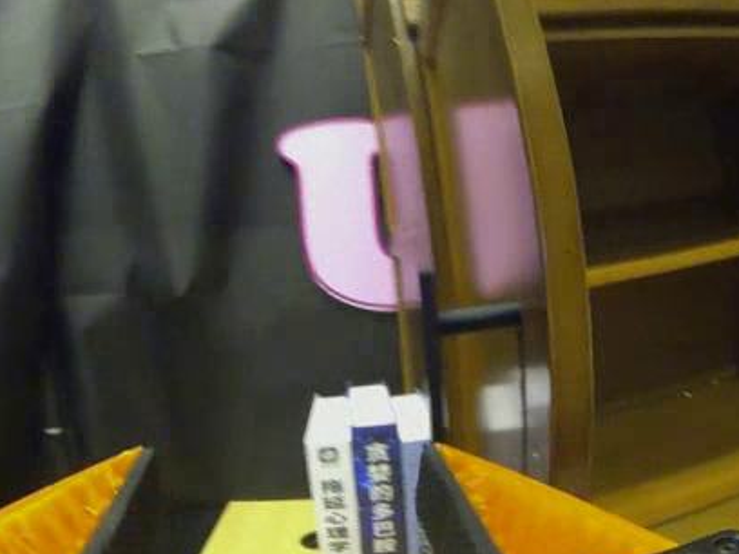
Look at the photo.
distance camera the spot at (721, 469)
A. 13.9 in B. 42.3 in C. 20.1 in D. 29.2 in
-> C.
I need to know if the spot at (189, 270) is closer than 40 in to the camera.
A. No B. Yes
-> B.
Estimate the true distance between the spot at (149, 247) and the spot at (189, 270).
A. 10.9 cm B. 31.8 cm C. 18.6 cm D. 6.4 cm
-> D.
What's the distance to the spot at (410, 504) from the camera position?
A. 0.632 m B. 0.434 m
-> B.
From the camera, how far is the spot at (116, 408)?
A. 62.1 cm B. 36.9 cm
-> A.
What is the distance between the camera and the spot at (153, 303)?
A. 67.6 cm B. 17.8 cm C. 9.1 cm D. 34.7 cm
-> A.
